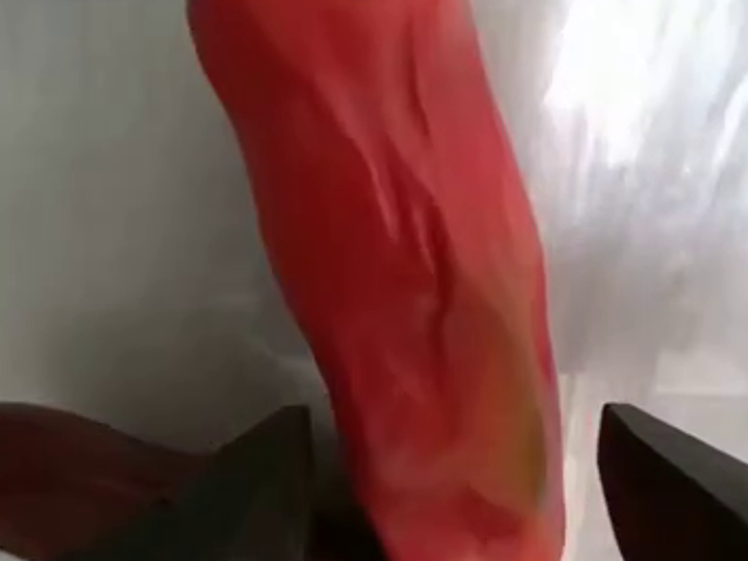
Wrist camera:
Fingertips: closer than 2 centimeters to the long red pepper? no
